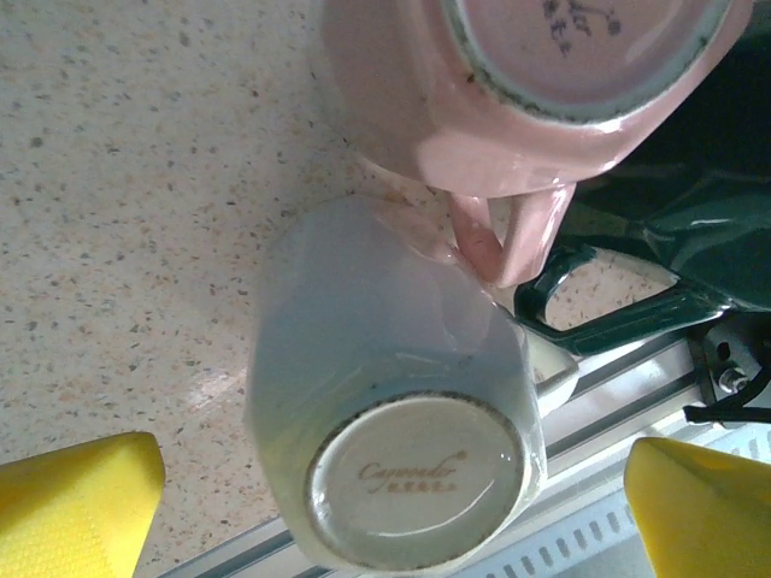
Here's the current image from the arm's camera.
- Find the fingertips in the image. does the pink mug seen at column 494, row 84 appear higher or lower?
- Higher.
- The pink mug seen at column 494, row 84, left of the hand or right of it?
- Right.
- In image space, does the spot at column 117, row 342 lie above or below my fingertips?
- Above.
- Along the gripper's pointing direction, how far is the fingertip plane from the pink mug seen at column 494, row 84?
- 9 mm.
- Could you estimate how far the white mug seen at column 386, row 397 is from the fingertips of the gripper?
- 16 mm.
